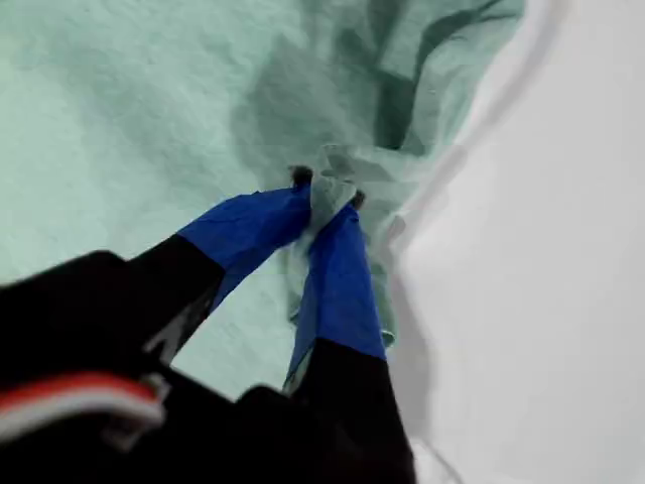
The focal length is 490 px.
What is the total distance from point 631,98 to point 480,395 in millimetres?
160

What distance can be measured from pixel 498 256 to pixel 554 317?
0.131 ft

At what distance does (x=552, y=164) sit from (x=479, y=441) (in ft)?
0.515

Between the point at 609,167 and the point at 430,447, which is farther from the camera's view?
the point at 430,447

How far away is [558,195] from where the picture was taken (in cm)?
21.6

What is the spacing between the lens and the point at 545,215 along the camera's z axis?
0.221 m

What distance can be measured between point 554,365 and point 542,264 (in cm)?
5.4

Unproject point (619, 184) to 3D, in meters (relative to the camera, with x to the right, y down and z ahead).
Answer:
(0.124, -0.024, 0.207)

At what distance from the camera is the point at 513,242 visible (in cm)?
22.9

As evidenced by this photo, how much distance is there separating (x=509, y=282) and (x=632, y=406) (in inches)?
3.37

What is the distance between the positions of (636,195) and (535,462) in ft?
0.498

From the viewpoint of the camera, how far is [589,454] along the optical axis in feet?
0.842

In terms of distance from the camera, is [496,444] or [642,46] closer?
[642,46]

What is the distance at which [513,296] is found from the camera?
0.239 metres

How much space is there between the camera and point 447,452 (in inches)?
11.21

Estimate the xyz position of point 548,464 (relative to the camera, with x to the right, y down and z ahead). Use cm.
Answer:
(12.2, 11.9, 26.6)

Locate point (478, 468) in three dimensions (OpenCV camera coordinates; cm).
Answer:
(9.0, 12.8, 28.2)

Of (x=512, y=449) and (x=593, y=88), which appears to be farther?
(x=512, y=449)

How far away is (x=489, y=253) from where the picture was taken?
234 millimetres

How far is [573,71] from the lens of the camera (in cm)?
19.7

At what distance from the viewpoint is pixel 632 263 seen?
21.8 centimetres
